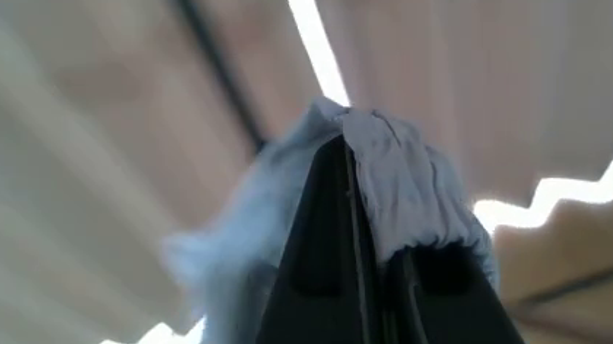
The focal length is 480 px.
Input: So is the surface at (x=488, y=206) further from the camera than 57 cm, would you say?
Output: Yes
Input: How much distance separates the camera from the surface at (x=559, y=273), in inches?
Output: About 41.9 in
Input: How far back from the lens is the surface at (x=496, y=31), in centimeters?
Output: About 76.2 cm
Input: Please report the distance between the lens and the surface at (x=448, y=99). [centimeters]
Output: About 84.4 cm
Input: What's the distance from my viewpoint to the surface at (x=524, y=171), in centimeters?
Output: About 101.1 cm
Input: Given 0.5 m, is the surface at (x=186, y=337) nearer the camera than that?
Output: No
